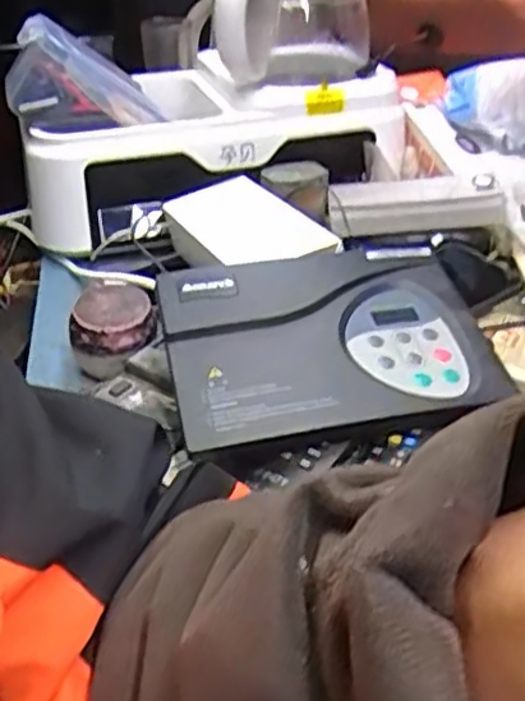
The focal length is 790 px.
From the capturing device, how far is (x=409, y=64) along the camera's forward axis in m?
0.759

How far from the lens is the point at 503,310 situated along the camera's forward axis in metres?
0.566

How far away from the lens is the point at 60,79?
2.271 ft

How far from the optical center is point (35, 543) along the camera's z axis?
9.78 inches

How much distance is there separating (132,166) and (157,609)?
1.685 feet

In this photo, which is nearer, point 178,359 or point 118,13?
point 178,359

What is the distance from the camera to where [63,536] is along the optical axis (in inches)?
9.87

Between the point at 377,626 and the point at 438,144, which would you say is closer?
the point at 377,626

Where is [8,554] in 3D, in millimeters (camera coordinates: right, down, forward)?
(-78, 63, 246)

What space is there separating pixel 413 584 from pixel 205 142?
2.051 ft

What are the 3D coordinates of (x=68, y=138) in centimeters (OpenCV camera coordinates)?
(-16.9, -18.5, 67.6)

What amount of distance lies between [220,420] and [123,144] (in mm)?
343

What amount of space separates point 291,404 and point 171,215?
11.33 inches

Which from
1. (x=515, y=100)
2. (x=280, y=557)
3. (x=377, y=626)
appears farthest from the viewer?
(x=515, y=100)

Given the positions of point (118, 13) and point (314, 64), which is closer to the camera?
point (314, 64)

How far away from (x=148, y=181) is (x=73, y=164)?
67 millimetres

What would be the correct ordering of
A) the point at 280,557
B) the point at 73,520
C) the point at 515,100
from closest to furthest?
the point at 280,557
the point at 73,520
the point at 515,100

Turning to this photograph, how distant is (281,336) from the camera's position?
49.8 cm

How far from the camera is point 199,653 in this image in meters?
0.199

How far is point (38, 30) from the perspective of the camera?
0.662 m

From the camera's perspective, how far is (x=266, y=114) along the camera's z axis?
70.9 centimetres

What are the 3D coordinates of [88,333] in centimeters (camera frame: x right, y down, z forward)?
(-12.3, -1.2, 55.5)

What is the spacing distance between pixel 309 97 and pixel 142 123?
6.05 inches
